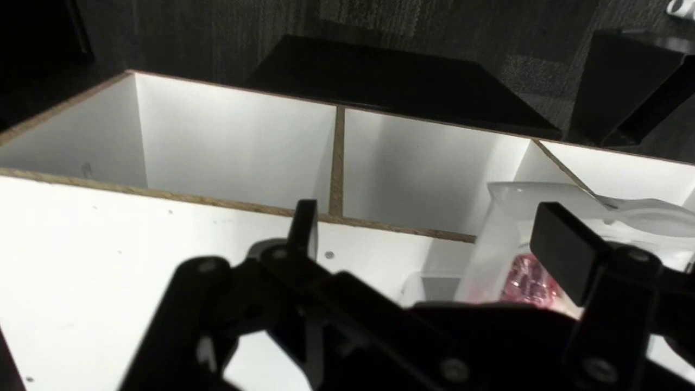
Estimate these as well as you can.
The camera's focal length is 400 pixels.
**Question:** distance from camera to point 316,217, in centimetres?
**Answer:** 14.8 centimetres

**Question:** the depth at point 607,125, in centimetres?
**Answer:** 95.9 centimetres

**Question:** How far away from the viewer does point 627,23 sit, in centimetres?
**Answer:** 99.5 centimetres

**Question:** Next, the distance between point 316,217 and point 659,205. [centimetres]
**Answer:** 19.9 centimetres

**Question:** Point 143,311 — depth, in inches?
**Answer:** 14.9 inches

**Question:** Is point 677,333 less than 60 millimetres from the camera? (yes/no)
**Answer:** no

